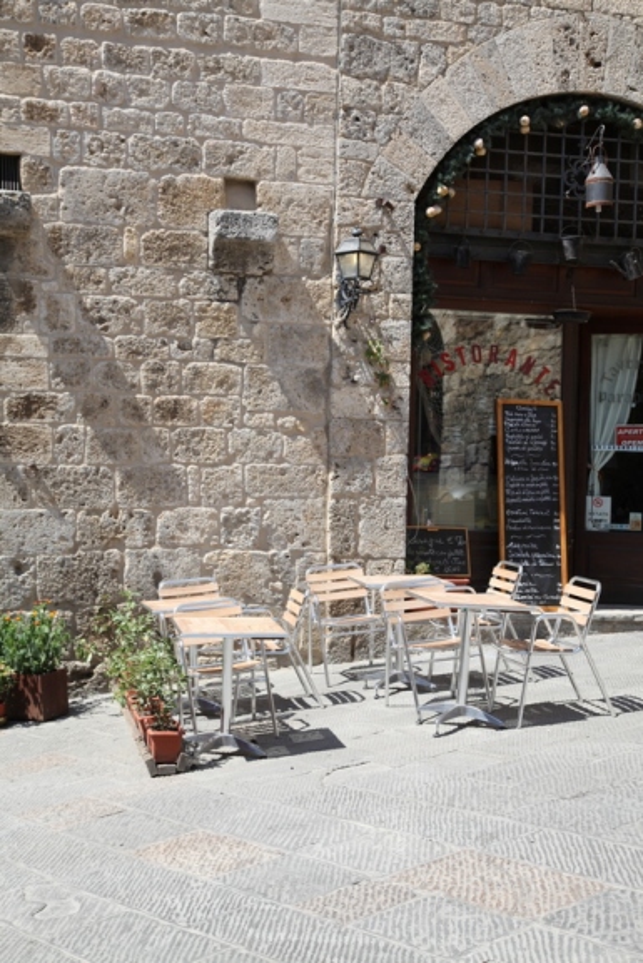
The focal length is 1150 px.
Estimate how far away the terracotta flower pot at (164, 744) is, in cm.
537.1
